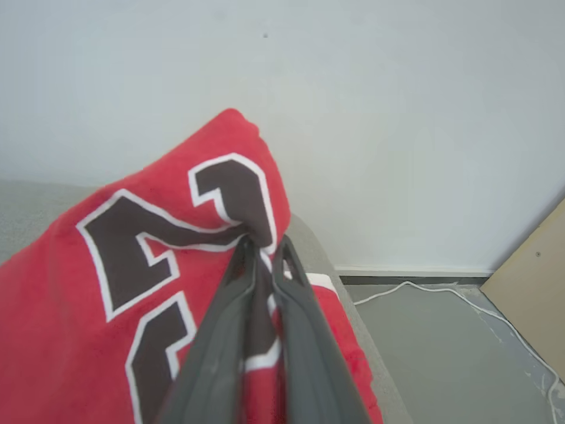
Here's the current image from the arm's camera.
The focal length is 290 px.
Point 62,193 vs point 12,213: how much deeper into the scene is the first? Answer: Measured from the camera, point 62,193 sits behind point 12,213 by 3.4 centimeters.
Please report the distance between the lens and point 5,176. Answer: Point 5,176 lies at roughly 25.6 centimeters from the camera.
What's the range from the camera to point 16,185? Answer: The image puts point 16,185 at a depth of 24.3 centimeters.
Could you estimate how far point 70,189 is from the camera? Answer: In camera coordinates, point 70,189 has a depth of 26.1 centimeters.
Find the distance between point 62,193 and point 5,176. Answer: The distance from point 62,193 to point 5,176 is 6.2 centimeters.
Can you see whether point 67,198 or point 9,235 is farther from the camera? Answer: Of point 67,198 and point 9,235, the camera is farther from point 67,198.
